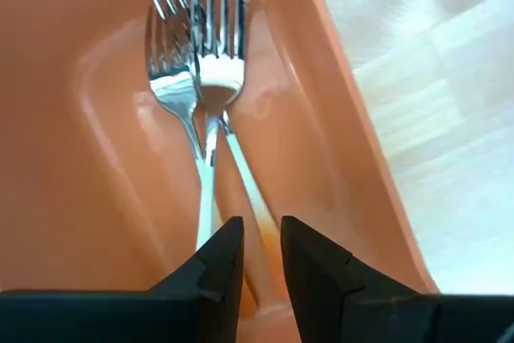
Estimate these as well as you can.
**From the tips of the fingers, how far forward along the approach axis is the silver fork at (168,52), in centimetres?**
~6.1 cm.

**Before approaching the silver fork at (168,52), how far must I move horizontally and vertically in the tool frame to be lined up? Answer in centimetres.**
Left by 4.0 cm / up by 6.0 cm.

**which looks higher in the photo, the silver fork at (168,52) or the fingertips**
The silver fork at (168,52).

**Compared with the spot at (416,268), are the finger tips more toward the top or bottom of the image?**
Top.

